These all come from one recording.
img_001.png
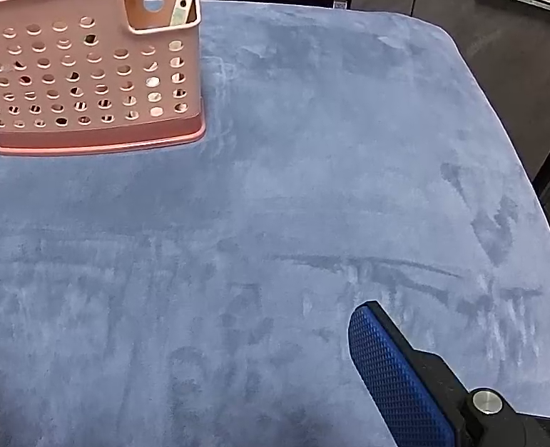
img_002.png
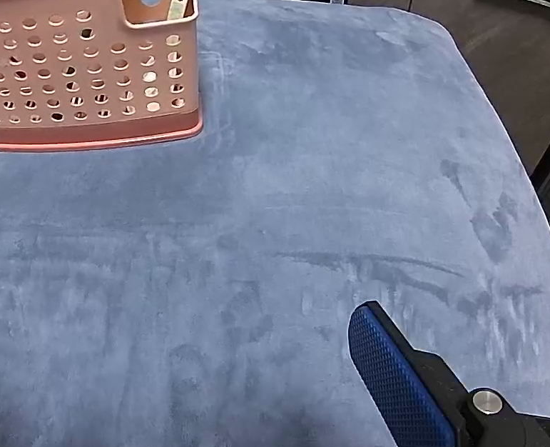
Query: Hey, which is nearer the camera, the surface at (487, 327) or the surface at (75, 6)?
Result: surface at (75, 6)
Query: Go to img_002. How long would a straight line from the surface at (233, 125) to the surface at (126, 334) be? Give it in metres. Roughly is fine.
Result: 0.19
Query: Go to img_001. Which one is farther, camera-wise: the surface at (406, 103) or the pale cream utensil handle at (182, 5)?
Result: surface at (406, 103)
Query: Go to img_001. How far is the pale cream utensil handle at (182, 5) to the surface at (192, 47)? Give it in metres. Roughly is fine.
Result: 0.05
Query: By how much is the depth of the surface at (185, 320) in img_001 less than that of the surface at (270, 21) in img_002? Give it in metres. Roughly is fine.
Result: 0.21
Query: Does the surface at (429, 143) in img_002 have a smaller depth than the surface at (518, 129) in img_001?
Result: yes
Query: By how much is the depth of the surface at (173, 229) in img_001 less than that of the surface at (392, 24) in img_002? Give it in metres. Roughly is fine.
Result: 0.20
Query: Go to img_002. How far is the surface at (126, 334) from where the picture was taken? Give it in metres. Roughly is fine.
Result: 0.25
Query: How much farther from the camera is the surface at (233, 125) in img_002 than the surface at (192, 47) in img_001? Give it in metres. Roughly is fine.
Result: 0.07
